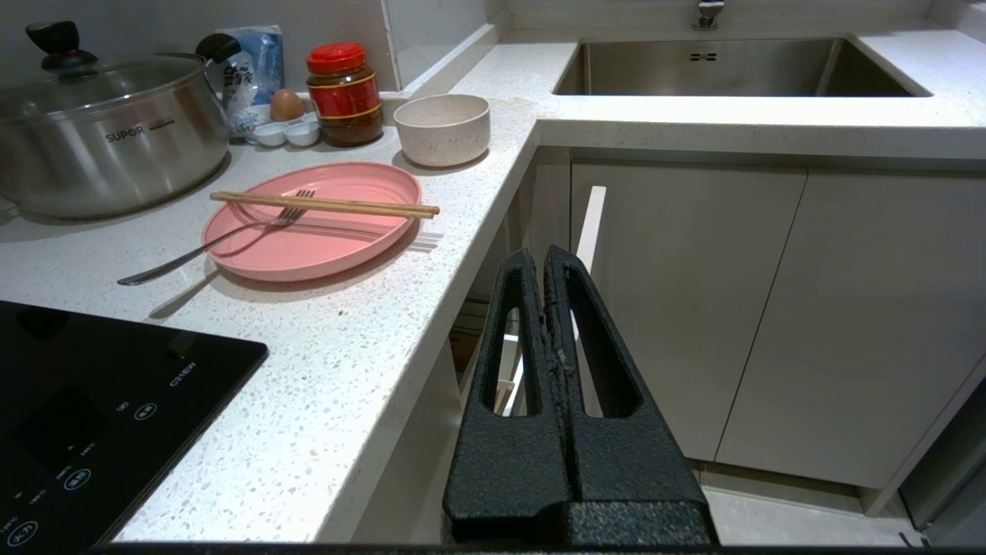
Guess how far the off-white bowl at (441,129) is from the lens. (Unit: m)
Approximately 0.557 m.

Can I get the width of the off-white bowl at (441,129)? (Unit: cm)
Approximately 10.7 cm.

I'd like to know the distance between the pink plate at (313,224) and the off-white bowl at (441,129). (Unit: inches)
Approximately 7.0 in.

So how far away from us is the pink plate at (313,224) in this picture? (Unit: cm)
Approximately 49.4 cm.

